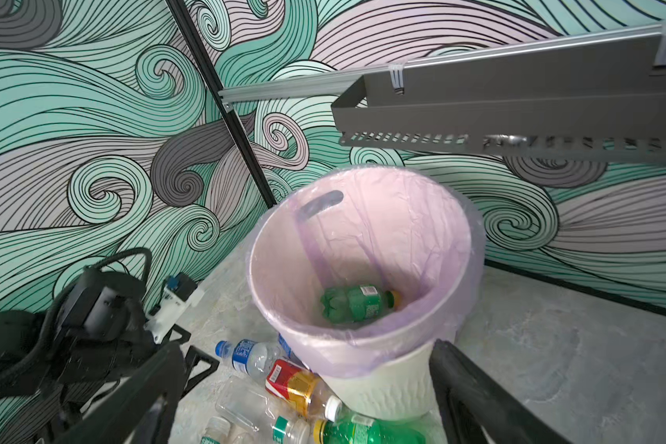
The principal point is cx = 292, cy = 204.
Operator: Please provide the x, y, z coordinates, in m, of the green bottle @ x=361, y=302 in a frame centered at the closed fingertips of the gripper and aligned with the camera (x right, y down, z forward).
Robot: 0.107, 0.122, 0.407
